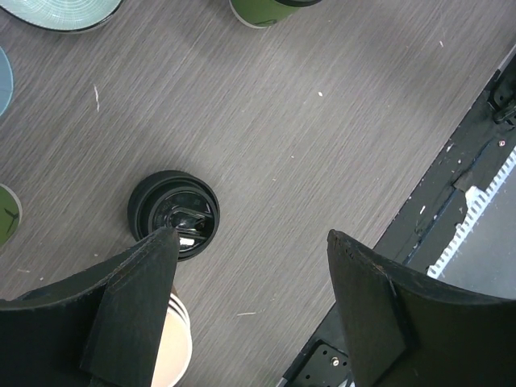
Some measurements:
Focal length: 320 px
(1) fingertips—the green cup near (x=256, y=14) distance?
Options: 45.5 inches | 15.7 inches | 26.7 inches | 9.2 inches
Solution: 9.2 inches
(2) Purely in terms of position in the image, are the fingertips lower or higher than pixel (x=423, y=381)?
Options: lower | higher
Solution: higher
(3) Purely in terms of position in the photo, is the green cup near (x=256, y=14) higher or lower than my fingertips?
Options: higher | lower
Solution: higher
